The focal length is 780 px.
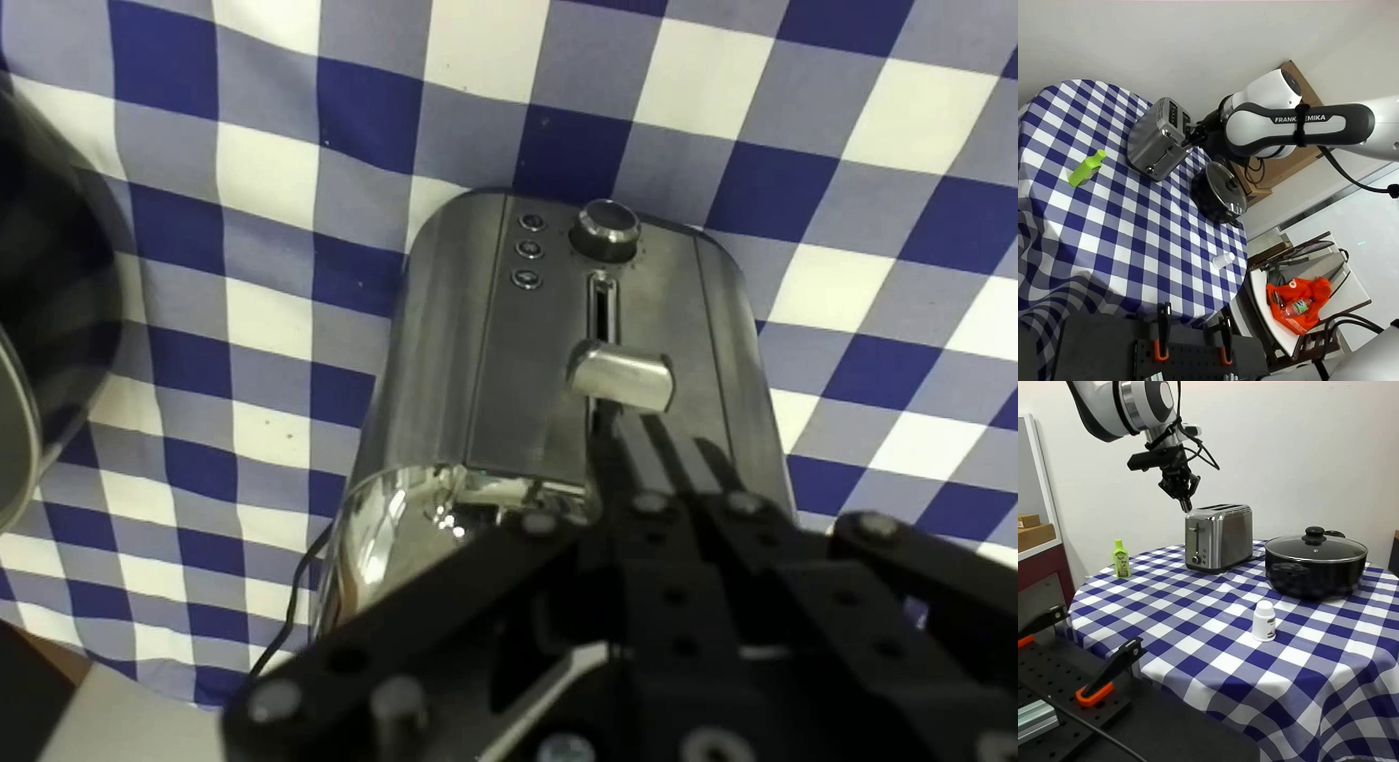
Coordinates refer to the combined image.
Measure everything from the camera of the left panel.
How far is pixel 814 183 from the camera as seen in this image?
32.8 centimetres

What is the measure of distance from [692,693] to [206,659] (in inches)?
23.78

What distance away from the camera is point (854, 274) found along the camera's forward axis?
0.350 metres

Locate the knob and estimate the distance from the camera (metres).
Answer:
(608, 226), 0.291 metres

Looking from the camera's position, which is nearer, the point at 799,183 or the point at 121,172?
the point at 799,183

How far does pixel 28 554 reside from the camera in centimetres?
54.0

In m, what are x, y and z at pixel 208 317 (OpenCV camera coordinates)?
(-0.155, -0.033, 0.401)

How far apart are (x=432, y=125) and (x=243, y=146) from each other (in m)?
0.085

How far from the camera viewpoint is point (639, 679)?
87 mm

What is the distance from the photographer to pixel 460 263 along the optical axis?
29.1 centimetres

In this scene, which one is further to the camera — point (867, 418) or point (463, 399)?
point (867, 418)

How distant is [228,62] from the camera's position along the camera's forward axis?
0.321m

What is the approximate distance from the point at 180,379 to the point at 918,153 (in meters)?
0.375

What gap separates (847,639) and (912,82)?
280 millimetres

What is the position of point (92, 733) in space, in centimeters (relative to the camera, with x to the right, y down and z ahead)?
(-52.0, 44.1, 96.8)

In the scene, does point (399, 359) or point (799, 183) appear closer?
point (399, 359)

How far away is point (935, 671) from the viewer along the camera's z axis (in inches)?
3.37

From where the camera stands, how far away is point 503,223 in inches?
12.03
